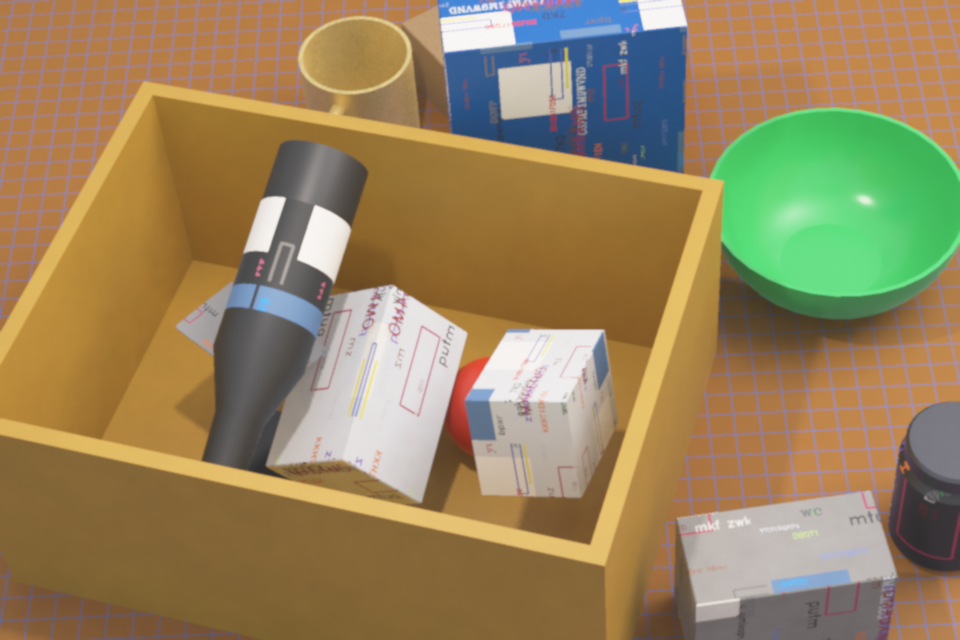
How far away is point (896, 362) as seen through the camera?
1.44 metres

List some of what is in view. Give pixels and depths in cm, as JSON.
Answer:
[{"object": "bottle", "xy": [280, 292], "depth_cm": 129.5}, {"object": "bowl", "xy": [838, 211], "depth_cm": 152.9}]

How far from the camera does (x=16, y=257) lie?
1.56 m

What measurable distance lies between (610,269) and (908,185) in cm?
24.8

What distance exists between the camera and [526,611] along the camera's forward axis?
3.969 ft

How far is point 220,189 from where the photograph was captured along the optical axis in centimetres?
146.8

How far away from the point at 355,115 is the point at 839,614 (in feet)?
1.74

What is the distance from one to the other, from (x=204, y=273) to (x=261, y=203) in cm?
21.4

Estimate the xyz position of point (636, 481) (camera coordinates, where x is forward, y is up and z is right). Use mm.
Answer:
(1206, -93, 90)

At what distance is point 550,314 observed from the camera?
1466 millimetres

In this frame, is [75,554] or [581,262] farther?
[581,262]

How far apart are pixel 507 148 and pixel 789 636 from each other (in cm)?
35.9

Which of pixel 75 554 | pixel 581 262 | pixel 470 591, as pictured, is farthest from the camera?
pixel 581 262

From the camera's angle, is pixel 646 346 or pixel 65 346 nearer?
pixel 65 346

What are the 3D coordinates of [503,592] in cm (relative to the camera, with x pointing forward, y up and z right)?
(120.1, -15.6, 1.3)

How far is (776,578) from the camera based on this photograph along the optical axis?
1.24 metres

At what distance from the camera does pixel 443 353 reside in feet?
4.48

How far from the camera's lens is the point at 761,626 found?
125.5cm
